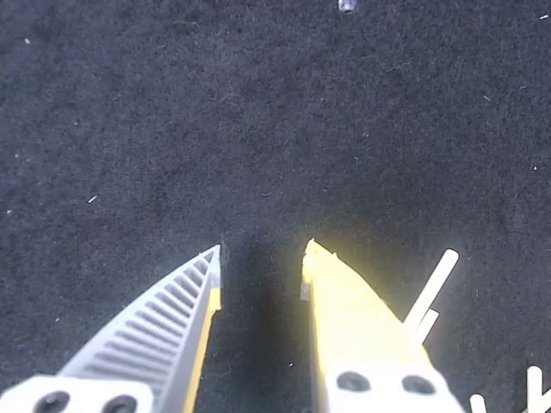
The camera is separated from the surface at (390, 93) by 155 mm.
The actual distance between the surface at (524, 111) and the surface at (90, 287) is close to 188 mm.
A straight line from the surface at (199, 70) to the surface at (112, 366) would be 98 mm long.
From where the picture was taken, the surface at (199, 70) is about 138 mm away.
